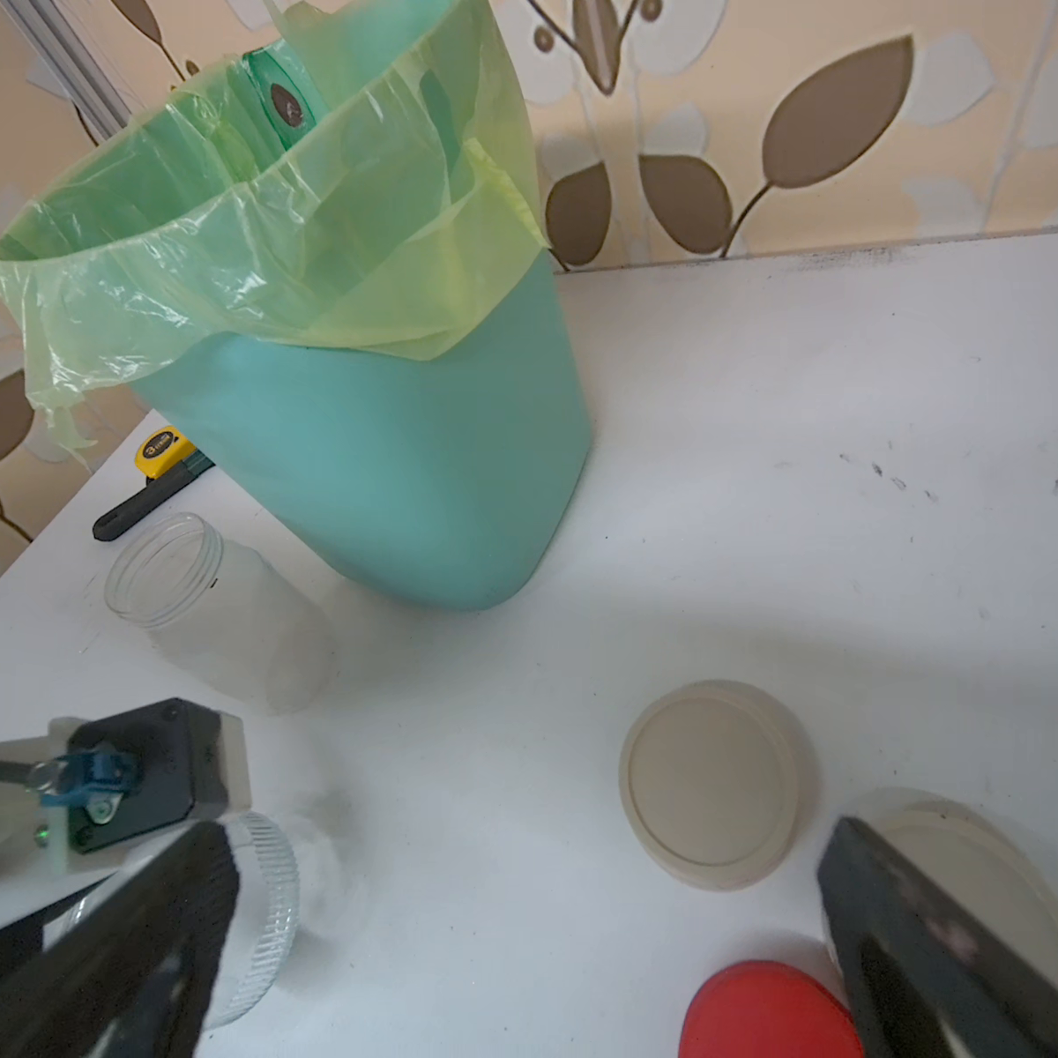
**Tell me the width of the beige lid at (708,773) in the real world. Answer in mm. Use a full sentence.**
The estimated width of the beige lid at (708,773) is 80 millimeters.

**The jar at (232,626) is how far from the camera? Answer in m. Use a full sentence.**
The estimated depth of the jar at (232,626) from the camera is 0.332 meters.

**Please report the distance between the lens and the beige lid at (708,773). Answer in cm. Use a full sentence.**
From the viewpoint of this photo, the beige lid at (708,773) is 27.8 centimeters away.

